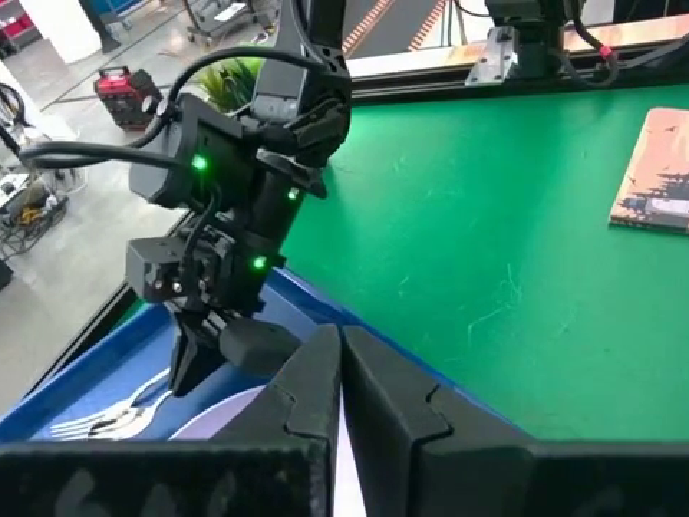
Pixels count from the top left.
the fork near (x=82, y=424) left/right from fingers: Left: 9 inches
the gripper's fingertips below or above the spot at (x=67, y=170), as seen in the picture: Below
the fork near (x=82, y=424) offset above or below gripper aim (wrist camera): Down: 10 inches
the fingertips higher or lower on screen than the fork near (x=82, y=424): Higher
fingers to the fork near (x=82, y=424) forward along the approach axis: 11 inches
